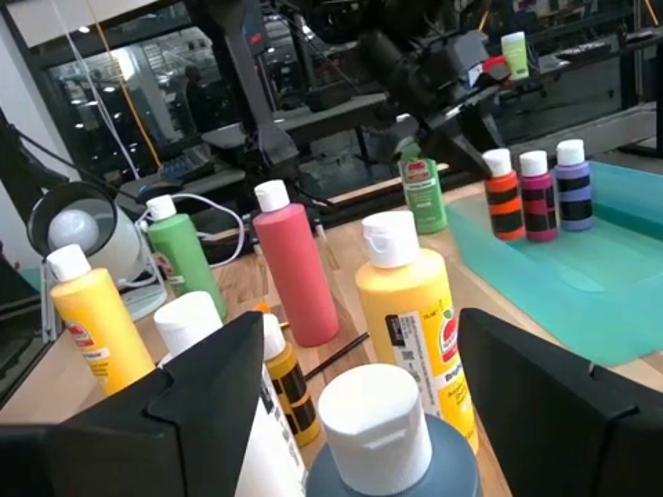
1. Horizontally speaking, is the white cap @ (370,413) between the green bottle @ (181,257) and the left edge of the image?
no
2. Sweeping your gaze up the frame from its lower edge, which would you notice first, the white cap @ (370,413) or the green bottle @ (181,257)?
the white cap
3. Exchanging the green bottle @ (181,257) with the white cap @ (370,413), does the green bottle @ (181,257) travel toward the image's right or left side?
right
